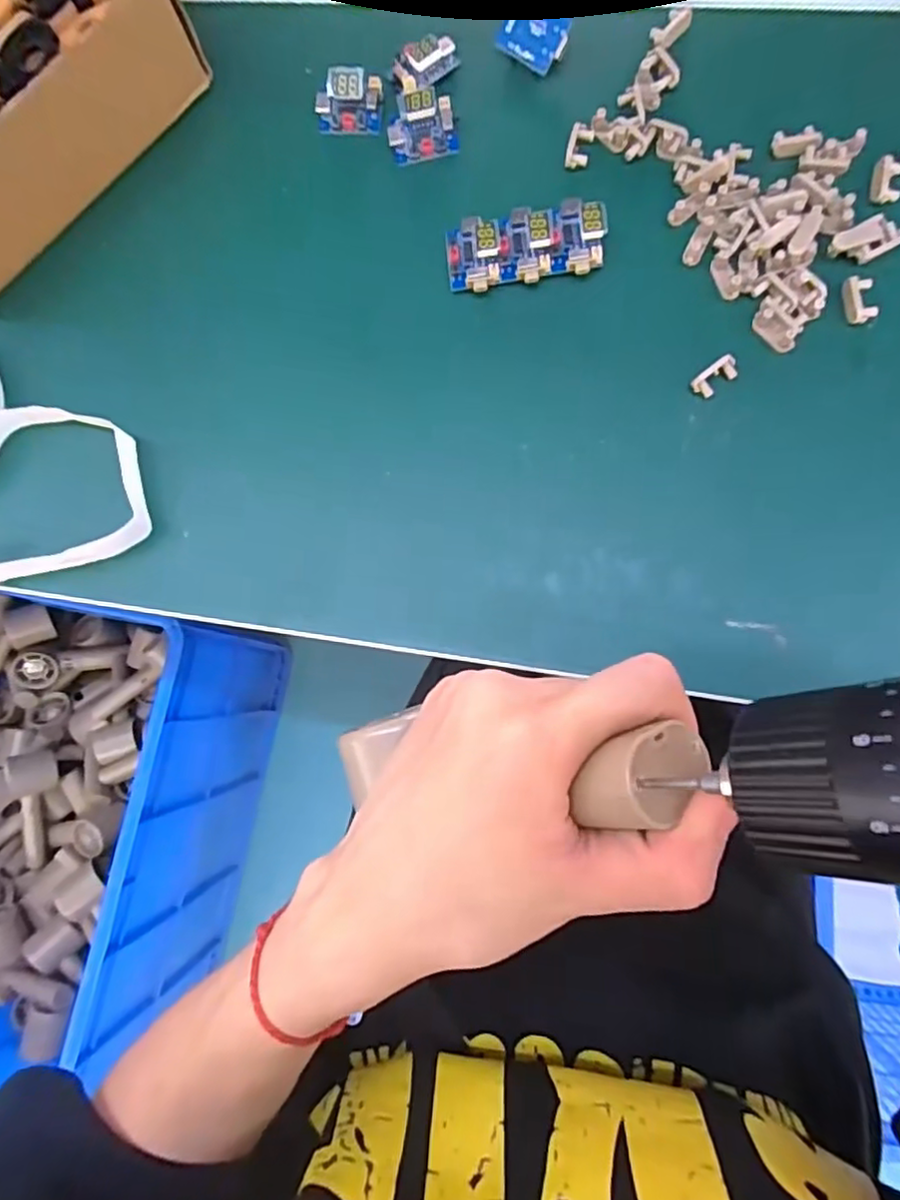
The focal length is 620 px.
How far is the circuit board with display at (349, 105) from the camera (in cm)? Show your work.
Opposite edges: (315, 101), (383, 101)
Physical size ≈ 3.1 cm
Apparent size = 383 − 315 = 68 px
Depth = focal length × physical size ÷ apparent size = 620 × 3.1 ÷ 68 = 28.3 cm
